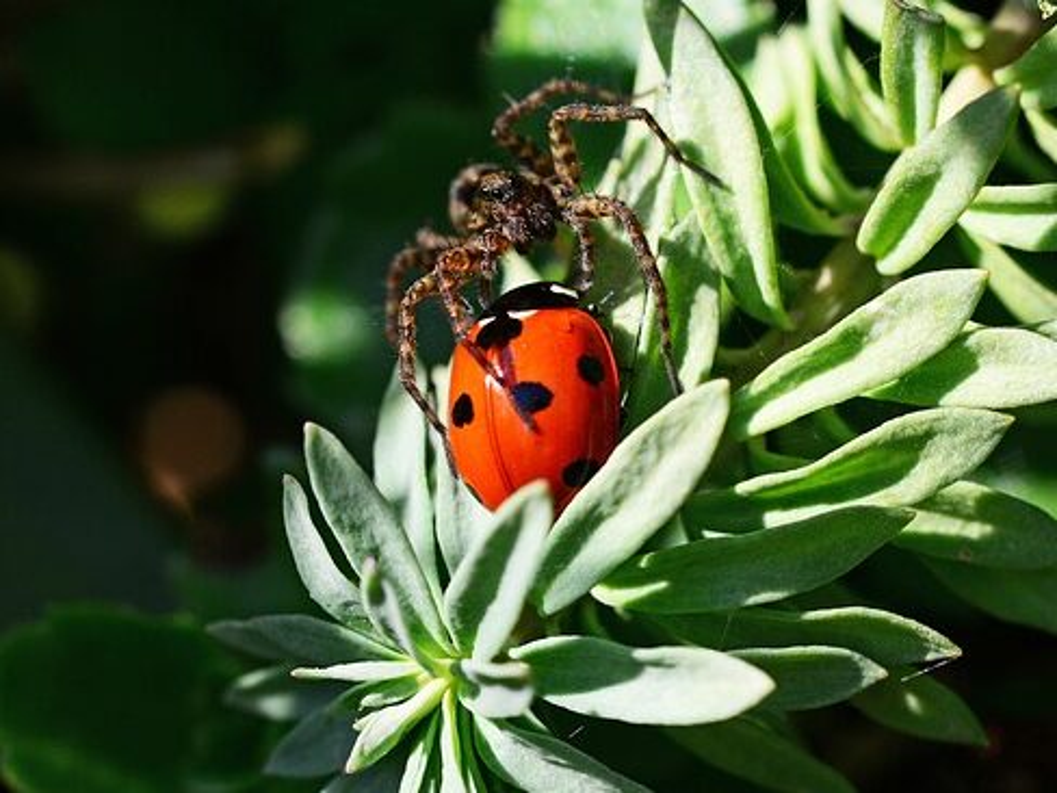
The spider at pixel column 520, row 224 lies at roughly 0.099 m from the camera.
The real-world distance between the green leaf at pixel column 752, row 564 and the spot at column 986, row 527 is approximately 0.008 m.
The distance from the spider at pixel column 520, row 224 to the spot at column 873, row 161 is 0.016 m.
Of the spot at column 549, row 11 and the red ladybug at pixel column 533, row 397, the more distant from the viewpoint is the spot at column 549, row 11.
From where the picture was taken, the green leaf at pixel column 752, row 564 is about 0.076 m away.
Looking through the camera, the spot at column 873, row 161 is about 0.090 m away.
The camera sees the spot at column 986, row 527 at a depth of 0.079 m.
